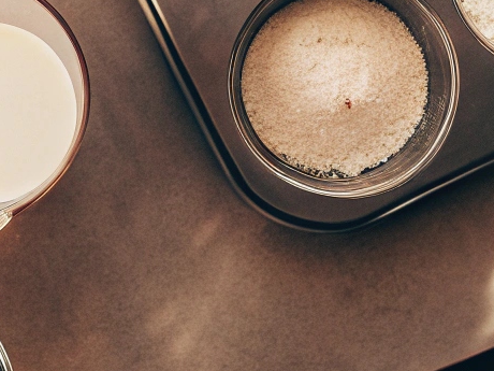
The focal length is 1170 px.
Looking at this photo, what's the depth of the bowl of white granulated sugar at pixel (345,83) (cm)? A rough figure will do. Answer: 44 centimetres
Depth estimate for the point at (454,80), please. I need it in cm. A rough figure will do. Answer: 44 centimetres
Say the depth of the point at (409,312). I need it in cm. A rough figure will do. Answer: 46 centimetres
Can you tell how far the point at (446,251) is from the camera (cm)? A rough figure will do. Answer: 46 centimetres
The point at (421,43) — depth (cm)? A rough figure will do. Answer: 45 centimetres
